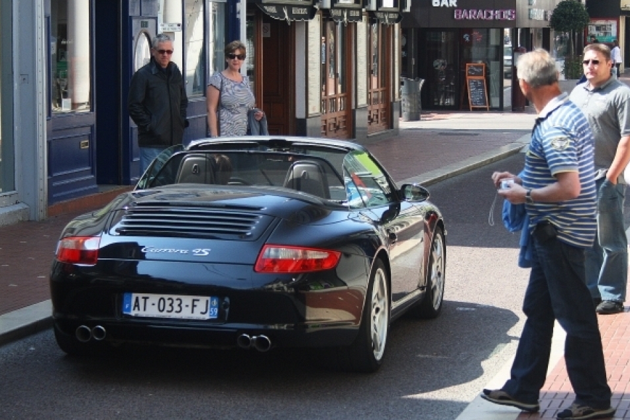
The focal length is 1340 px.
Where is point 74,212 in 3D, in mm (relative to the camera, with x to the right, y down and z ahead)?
(-2572, 25, 14304)

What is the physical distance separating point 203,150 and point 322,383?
5.96 feet

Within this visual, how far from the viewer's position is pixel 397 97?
2902 cm

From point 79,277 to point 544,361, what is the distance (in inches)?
94.6

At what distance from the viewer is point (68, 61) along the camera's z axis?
14791 mm

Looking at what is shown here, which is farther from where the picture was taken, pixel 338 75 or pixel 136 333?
pixel 338 75

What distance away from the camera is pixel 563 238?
243 inches

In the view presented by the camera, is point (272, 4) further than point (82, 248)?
Yes

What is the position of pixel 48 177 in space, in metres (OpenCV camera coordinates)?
(-2.79, -0.34, 13.97)

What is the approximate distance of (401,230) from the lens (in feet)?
26.6

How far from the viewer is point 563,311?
6193mm

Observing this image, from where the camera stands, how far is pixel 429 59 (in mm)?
37292

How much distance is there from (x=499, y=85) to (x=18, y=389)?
31.0 m

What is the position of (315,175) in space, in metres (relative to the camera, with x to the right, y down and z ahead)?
(0.00, -0.20, 7.78)

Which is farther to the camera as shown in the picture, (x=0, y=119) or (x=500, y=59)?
(x=500, y=59)

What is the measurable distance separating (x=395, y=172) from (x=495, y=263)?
8.13 m

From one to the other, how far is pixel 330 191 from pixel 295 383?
1.25m

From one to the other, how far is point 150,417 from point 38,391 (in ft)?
2.66

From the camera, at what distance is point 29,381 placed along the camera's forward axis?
7.12 meters

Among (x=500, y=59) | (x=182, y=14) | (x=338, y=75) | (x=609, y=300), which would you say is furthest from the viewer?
(x=500, y=59)

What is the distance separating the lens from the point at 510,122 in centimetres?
3233

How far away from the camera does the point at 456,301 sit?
9.81 meters

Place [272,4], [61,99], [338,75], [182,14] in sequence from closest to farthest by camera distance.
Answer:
[61,99]
[182,14]
[272,4]
[338,75]
